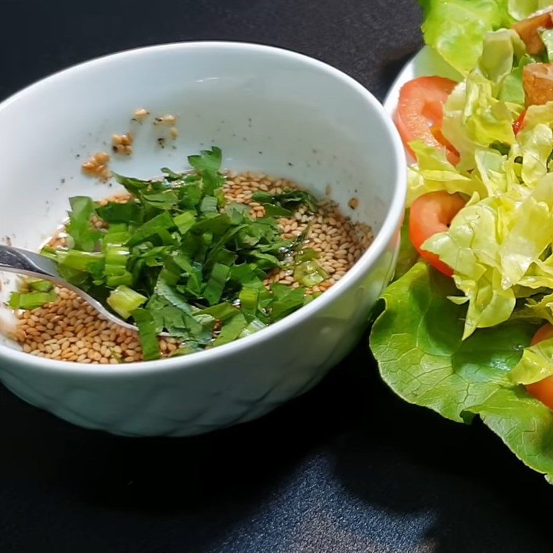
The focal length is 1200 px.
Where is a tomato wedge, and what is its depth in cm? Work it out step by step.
Location: (425, 113)
Edge pixels: (420, 77), (451, 162)
Apparent span = sqrt((451 - 420)**2 + (162 - 77)**2) = 90 px
True span ~ 3.2 cm
Distance from the camera = focal length * true span / apparent span = 1200 * 3.2 / 90 = 42.7 cm
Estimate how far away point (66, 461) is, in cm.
37.0
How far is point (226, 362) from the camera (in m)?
0.32
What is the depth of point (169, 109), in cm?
43.8
